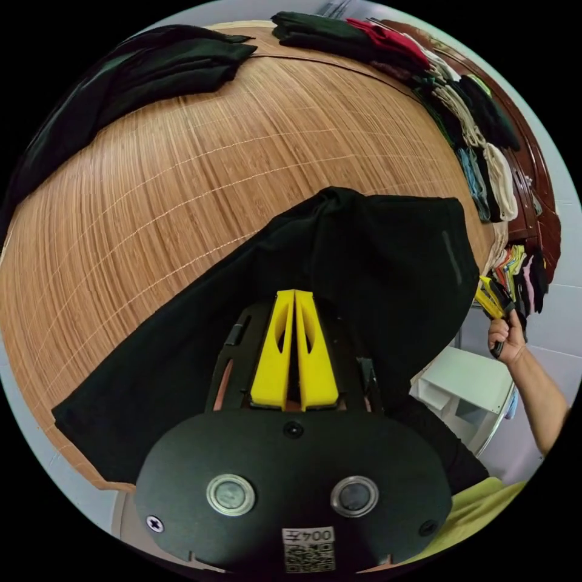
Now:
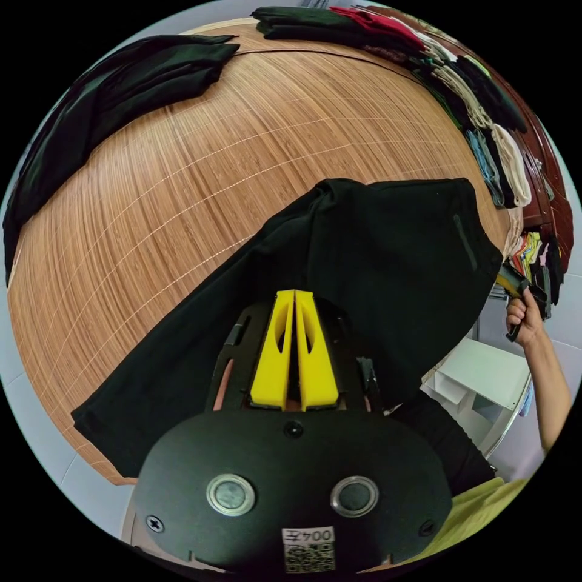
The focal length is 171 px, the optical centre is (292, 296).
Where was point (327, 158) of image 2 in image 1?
[331, 166]
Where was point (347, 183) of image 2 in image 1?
[349, 192]
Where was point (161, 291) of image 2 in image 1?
[159, 281]
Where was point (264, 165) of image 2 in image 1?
[274, 165]
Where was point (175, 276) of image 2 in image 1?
[176, 266]
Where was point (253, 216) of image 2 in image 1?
[260, 212]
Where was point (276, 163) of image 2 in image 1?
[285, 165]
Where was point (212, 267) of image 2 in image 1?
[216, 259]
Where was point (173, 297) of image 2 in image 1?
[171, 288]
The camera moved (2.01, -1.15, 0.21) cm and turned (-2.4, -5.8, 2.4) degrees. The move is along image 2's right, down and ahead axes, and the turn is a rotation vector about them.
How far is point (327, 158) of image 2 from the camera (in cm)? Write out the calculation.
Same point in image 1: (331, 166)
Lens distortion: too large to triangulate
Depth by eye ≈ 17.2 cm
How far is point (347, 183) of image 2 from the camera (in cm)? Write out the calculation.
Same point in image 1: (349, 192)
Lens distortion: too large to triangulate
Depth by eye ≈ 17.0 cm
